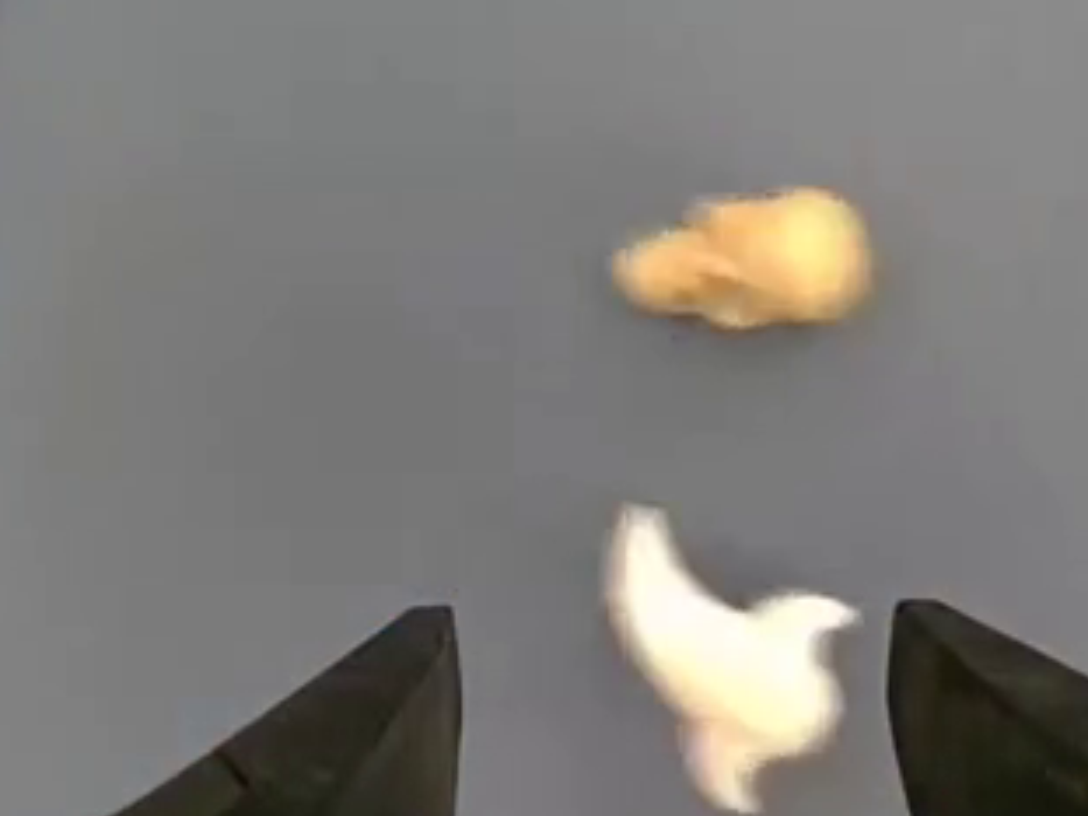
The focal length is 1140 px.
**Question:** Which direction in the image, down or up, should the cream skull at (746, 257) be moved toward the white trinket at (729, 670)?
**Answer:** down

**Question:** Please say which way the cream skull at (746, 257) must be moved horizontally for it to be centred in this photo.
**Answer:** left

**Question:** Which way should someone move the white trinket at (729, 670) so it appears centred left-to-right in the photo, with the camera unchanged?
**Answer:** left

